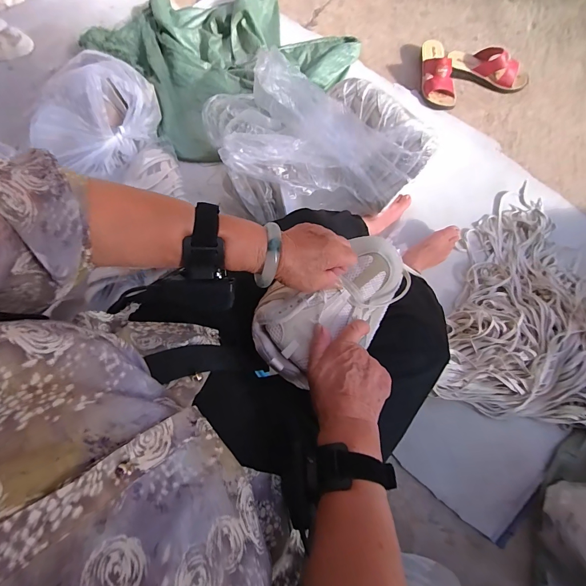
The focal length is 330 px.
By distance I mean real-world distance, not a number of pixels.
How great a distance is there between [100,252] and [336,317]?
250 mm

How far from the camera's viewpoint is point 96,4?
110.8 cm

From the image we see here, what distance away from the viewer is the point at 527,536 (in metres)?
0.70

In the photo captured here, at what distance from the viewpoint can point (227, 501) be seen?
0.22 m

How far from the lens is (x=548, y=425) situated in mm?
749

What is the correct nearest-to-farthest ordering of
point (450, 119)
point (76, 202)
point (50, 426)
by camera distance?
point (50, 426) < point (76, 202) < point (450, 119)

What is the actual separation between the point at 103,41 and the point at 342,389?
4.056ft

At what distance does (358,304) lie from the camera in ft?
1.34

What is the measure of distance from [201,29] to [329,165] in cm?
70.0

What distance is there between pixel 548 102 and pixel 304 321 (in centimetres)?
112.0

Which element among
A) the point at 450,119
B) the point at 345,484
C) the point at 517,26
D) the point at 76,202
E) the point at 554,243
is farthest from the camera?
the point at 517,26

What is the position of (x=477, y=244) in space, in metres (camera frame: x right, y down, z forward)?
(0.477, -0.126, 0.856)

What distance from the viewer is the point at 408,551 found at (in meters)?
0.71

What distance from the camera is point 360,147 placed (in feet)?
2.54

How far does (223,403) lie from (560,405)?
2.607 feet

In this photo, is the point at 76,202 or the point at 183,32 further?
the point at 183,32

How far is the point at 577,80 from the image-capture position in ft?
3.31

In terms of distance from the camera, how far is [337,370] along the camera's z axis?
341mm

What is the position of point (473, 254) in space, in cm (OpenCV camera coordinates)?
(46.1, -9.9, 84.9)

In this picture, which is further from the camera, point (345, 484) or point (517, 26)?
point (517, 26)

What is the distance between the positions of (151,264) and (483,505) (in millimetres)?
832

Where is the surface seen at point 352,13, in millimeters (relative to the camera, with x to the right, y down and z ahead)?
(195, -920, 1091)

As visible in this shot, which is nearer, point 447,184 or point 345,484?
point 345,484
